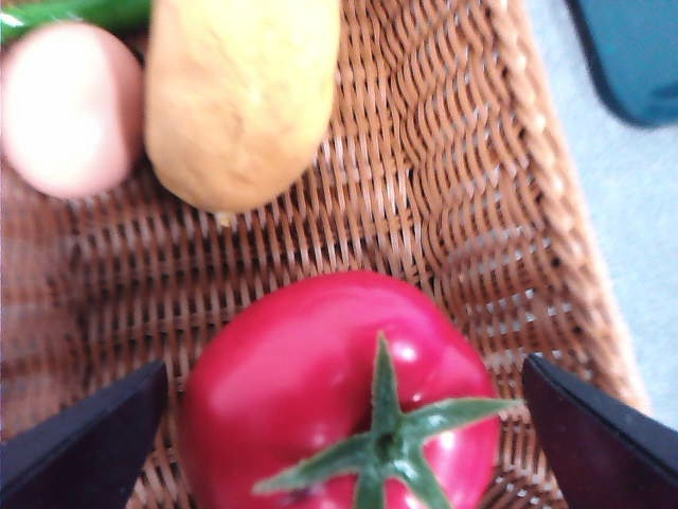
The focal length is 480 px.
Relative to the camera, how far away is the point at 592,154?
8.84 inches

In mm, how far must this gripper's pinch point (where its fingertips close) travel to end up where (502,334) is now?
69

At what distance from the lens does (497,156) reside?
0.535 feet

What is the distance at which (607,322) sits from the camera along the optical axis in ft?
0.462

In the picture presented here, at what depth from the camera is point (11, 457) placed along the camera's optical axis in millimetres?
79

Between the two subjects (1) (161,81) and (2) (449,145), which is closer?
(1) (161,81)

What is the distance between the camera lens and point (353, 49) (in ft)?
0.688

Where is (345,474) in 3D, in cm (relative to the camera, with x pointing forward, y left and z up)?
(10.8, 0.0, -4.9)

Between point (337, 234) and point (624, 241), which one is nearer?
point (337, 234)

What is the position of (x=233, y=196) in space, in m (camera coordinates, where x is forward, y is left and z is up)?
(0.151, 0.036, 0.018)

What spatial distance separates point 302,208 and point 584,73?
153mm

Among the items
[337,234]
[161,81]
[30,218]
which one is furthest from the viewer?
[337,234]

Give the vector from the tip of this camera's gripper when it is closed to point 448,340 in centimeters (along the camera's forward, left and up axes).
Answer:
(0.2, -2.5, 0.7)

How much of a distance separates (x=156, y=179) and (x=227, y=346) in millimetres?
96

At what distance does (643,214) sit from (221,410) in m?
0.205

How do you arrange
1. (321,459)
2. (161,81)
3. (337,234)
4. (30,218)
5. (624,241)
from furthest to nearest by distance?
1. (624,241)
2. (337,234)
3. (30,218)
4. (161,81)
5. (321,459)

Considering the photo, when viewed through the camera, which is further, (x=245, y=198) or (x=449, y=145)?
(x=449, y=145)

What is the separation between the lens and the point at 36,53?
152 mm

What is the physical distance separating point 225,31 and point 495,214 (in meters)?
0.101

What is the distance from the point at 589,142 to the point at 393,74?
98 millimetres

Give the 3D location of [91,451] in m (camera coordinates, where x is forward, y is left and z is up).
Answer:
(0.092, 0.048, -0.037)

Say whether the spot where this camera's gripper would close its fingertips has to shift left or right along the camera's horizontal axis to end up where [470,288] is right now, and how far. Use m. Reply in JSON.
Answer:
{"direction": "right", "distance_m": 0.045}

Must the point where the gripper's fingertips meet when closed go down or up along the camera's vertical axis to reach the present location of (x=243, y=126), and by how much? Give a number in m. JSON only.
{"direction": "up", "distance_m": 0.066}

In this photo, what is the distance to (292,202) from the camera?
0.641 ft

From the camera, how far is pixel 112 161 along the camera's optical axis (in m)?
0.161

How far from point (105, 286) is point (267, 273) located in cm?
5.9

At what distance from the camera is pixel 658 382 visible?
20.7 centimetres
